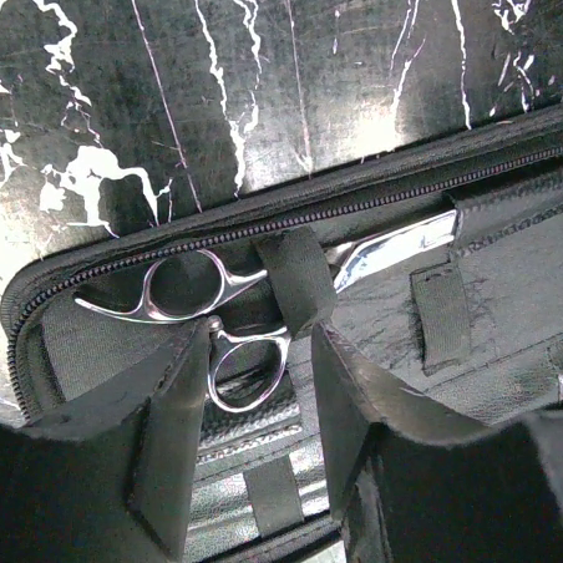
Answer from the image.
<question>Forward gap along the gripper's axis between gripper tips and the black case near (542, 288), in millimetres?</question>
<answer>31 mm</answer>
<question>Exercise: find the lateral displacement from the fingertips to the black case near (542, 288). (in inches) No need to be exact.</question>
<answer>4 in right</answer>
